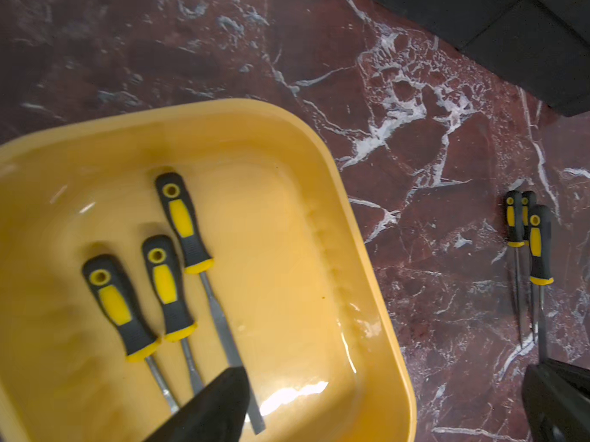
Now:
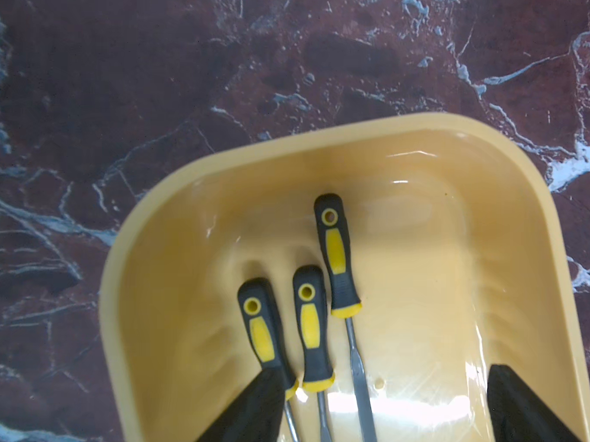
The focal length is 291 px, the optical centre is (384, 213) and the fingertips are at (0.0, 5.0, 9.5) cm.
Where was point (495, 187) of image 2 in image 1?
[301, 152]
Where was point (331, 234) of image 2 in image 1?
[175, 204]
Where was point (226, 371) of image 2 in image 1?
[74, 346]
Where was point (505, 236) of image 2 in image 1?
[317, 191]
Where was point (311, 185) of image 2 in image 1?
[149, 166]
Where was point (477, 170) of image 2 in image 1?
[288, 144]
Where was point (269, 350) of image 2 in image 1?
[125, 314]
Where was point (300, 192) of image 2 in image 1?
[138, 173]
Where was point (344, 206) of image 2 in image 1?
[185, 182]
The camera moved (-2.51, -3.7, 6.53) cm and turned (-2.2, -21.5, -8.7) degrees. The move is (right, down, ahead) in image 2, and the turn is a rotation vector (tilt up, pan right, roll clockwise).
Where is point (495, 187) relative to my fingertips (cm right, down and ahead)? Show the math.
Match in image 1: (301, 152)
Lens distortion: small
With the camera's turn undone = (301, 152) rotated by (2.2, 21.5, 8.7) degrees = (423, 139)
Parallax in x = 423 - 495 = -72 px
Pixels from centre = 423 - 384 = 39 px
Depth = (focal length * move right - pixels from centre * move ahead) / parallax = (291 * (-2.51) - 39 * 6.53) / (-72) = (-730.41 - 254.67) / (-72) = -985.08 / (-72) = 13.7 cm
Right of the camera = (x - centre x) * depth / focal length = (495 - 384) * 13.7 / 291 = 5.2 cm
Down from the camera = (y - centre y) * depth / focal length = (187 - 213) * 13.7 / 291 = -1.2 cm
From the fingertips = (right, down, depth) - fingertips = (5.2, -1.2, 13.7) - (0.0, 5.0, 9.5) = (5.2, -6.2, 4.2) cm
Between the fingers? no
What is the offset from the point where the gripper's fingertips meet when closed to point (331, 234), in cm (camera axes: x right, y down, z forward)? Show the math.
Match in image 1: (175, 204)
Lens distortion: small
With the camera's turn undone = (175, 204) rotated by (2.2, 21.5, 8.7) degrees = (313, 176)
Parallax in y = 176 - 234 = -58 px
Pixels from centre = 176 - 213 = -37 px
Depth = (focal length * move down - pixels from centre * move ahead) / parallax = (291 * (-3.7) - (-37) * 6.53) / (-58) = (-1076.7 - (-241.61)) / (-58) = -835.09 / (-58) = 14.4 cm
Right of the camera = (x - centre x) * depth / focal length = (331 - 384) * 14.4 / 291 = -2.6 cm
Down from the camera = (y - centre y) * depth / focal length = (234 - 213) * 14.4 / 291 = 1.0 cm
From the fingertips = (right, down, depth) - fingertips = (-2.6, 1.0, 14.4) - (0.0, 5.0, 9.5) = (-2.6, -4.0, 4.9) cm
Between the fingers? no
